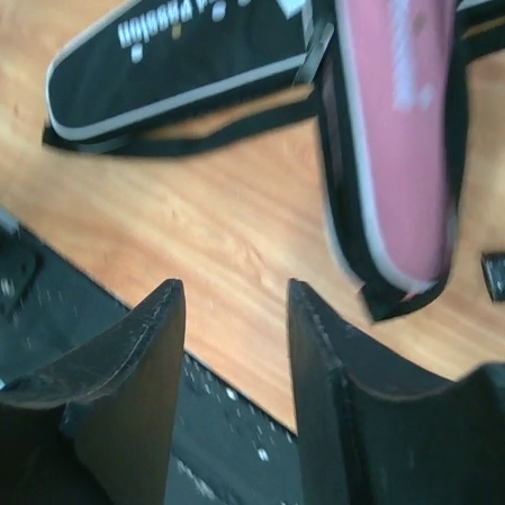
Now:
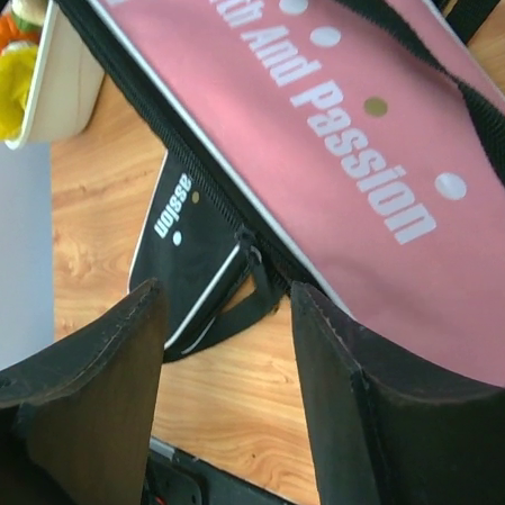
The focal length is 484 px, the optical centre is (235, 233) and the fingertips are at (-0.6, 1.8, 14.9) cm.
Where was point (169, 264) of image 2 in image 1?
[113, 70]
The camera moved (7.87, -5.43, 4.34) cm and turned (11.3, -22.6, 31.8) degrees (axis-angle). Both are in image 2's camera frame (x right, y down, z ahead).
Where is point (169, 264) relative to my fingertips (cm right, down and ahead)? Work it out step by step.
In image 1: (113, 70)
Lens distortion: small
With the camera's turn undone = (113, 70) rotated by (-11.3, 22.6, -31.8) degrees = (262, 203)
Parallax in x = 262 − 169 = 93 px
Pixels from centre = 262 − 235 = 27 px
Depth = (focal length × move right − pixels from centre × move ahead) ÷ parallax = (484 × 7.87 − 27 × 4.34) ÷ 93 = (3809.08 − 117.18) ÷ 93 = 3691.9 ÷ 93 = 39.7 cm
Right of the camera = (x − centre x) × depth ÷ focal length = (169 − 235) × 39.7 ÷ 484 = -5.4 cm
Down from the camera = (y − centre y) × depth ÷ focal length = (264 − 233) × 39.7 ÷ 484 = 2.5 cm
Offset = (right, down, depth) − fingertips = (-5.4, 2.5, 39.7) − (-0.6, 1.8, 14.9) = (-4.8, 0.7, 24.8) cm
If I closed now, would that point be between the fingertips? no
